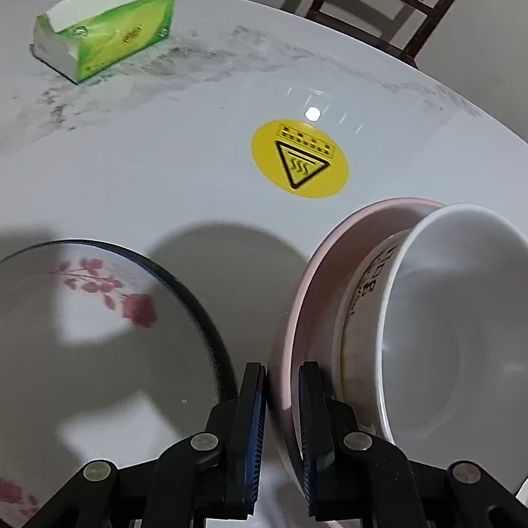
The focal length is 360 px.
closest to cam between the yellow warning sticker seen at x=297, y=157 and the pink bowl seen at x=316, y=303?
the pink bowl
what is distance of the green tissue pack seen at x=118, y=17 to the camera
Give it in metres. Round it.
about 0.24 metres
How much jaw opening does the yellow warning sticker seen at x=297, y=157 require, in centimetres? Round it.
about 10 centimetres
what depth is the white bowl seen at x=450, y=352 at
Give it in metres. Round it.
about 0.16 metres
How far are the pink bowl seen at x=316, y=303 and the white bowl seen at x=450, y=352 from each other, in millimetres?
about 82 millimetres
